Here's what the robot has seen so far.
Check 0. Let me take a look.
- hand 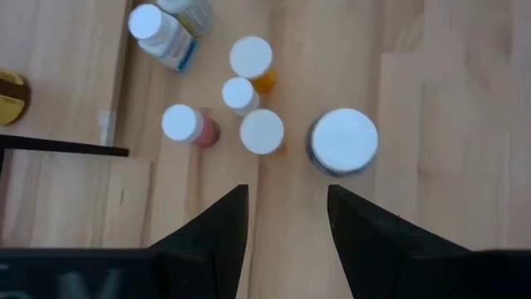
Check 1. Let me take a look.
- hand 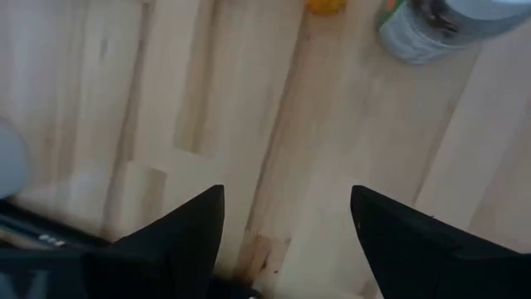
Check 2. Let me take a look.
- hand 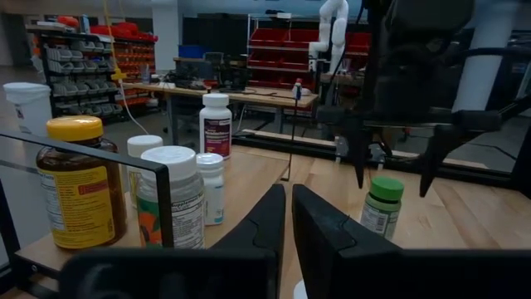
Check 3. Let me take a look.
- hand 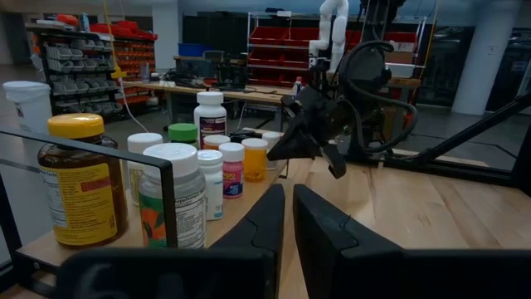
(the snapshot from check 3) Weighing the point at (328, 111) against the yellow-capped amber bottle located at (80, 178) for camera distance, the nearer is the yellow-capped amber bottle located at (80, 178).
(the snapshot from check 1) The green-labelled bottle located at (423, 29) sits 13.3 centimeters from the camera.
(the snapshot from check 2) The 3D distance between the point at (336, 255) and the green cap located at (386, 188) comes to 33.7 centimeters.
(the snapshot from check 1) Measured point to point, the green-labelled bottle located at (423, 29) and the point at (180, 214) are 14.1 centimeters apart.
